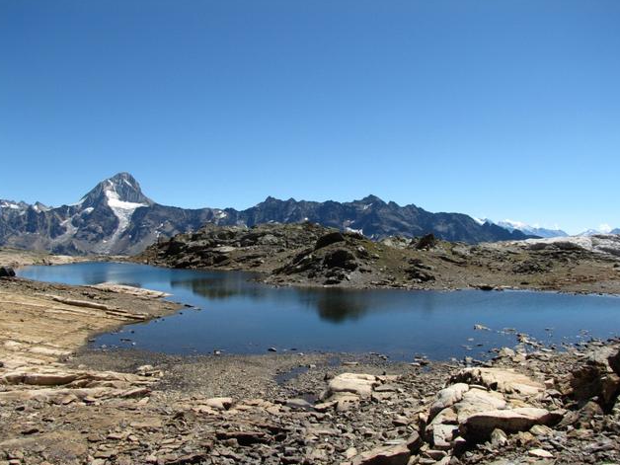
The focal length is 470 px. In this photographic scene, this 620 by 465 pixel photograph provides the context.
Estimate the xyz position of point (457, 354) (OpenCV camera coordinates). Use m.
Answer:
(13.46, 11.18, 42.49)

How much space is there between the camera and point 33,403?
75.6ft

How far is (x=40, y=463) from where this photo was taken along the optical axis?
1708 centimetres

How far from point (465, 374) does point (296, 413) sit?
973 cm

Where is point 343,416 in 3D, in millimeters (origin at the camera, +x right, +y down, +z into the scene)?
(1725, 9588, 24270)

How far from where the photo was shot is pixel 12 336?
130 ft

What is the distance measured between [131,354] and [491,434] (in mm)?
32976

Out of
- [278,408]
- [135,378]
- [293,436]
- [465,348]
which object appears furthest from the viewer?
[465,348]

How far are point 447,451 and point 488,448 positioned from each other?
1510mm

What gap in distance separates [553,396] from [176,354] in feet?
101

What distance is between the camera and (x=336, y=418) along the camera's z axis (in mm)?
23987

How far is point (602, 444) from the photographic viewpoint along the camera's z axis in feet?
47.6

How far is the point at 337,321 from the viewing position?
6016 cm

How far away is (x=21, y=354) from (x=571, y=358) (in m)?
42.8

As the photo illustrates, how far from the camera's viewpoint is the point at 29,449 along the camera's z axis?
1797cm

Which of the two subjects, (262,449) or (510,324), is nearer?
(262,449)

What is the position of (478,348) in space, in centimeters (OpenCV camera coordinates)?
(1616, 1120, 4475)

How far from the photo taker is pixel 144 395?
27346 millimetres

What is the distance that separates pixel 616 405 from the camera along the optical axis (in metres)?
16.8

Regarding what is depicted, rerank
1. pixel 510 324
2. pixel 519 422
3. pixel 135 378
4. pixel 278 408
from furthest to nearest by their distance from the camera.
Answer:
pixel 510 324
pixel 135 378
pixel 278 408
pixel 519 422

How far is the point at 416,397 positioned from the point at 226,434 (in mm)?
12519

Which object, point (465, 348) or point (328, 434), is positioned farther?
point (465, 348)

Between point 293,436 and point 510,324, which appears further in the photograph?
point 510,324
